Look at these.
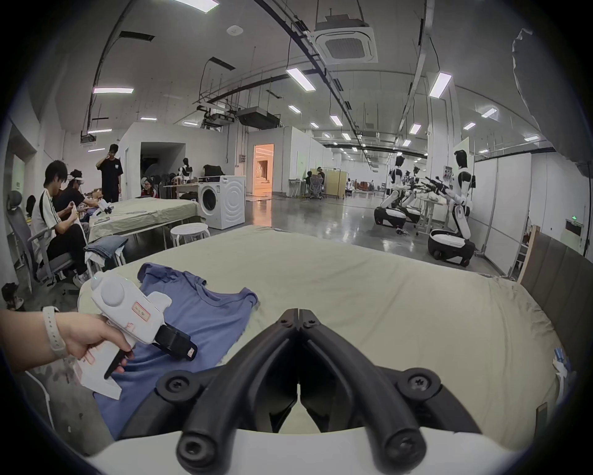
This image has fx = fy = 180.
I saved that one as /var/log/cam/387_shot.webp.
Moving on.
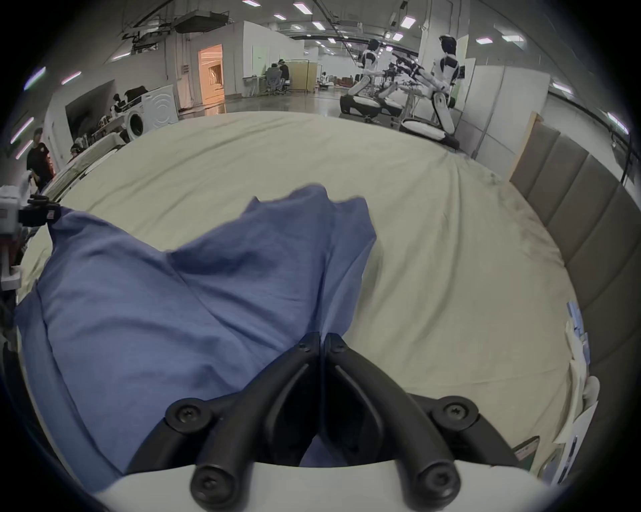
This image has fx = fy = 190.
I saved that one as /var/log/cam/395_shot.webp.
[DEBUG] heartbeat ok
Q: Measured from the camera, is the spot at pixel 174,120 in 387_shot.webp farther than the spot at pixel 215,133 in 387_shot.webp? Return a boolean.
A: False
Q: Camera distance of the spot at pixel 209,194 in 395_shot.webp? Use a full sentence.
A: The spot at pixel 209,194 in 395_shot.webp is at a depth of 0.22 meters.
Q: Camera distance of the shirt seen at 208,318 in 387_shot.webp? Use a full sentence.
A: The distance between the lens and the shirt seen at 208,318 in 387_shot.webp is 0.38 meters.
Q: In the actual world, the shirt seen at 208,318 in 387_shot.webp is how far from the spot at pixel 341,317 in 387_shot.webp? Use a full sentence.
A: The real-world distance between the shirt seen at 208,318 in 387_shot.webp and the spot at pixel 341,317 in 387_shot.webp is approximately 0.35 meters.
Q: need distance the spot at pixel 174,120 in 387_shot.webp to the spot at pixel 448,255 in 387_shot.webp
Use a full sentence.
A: A string stretched from the spot at pixel 174,120 in 387_shot.webp to the spot at pixel 448,255 in 387_shot.webp would measure 9.02 meters.
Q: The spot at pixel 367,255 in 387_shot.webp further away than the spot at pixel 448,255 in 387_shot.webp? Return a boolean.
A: False
